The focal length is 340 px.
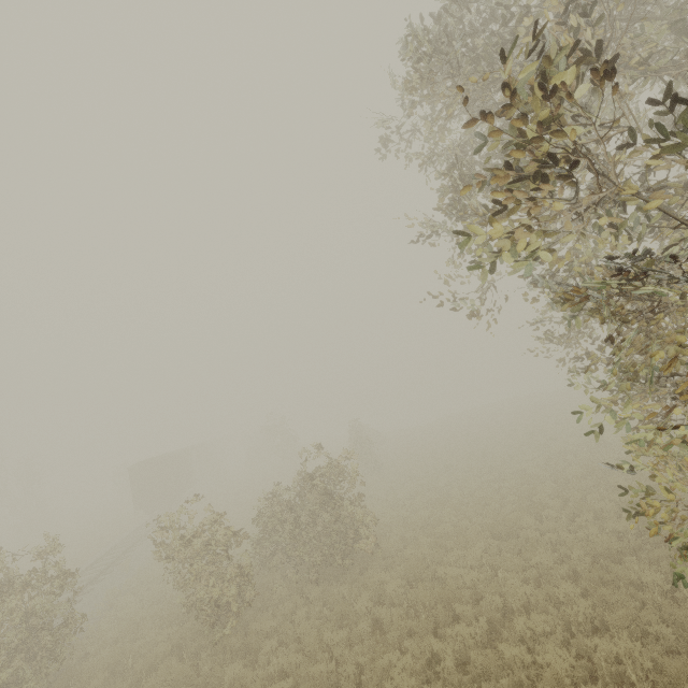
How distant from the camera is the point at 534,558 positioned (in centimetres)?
984

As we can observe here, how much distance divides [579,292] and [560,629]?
8602mm

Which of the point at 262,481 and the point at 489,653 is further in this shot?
the point at 262,481

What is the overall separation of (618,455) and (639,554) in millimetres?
8345

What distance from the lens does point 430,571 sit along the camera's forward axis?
36.4 feet

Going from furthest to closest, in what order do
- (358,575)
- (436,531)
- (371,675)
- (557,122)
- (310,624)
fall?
(436,531)
(358,575)
(310,624)
(371,675)
(557,122)

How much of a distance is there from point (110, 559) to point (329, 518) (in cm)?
1742

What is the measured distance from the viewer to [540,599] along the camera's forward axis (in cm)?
829

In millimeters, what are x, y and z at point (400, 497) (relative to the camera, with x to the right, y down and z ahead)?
(3076, 8350, 18750)

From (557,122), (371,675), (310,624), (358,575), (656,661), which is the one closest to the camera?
(557,122)

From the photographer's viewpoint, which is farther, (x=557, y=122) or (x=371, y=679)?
(x=371, y=679)

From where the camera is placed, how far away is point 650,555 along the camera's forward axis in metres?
8.79

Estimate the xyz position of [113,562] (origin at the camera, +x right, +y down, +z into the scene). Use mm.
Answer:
(-12945, 12282, 19312)

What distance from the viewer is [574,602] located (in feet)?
26.2

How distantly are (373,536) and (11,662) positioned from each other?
34.9 feet

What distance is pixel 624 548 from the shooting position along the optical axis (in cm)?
946

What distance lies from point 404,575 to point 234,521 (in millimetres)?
16306

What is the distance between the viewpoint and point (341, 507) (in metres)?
12.6

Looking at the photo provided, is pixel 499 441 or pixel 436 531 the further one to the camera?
pixel 499 441

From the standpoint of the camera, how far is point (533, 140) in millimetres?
2578
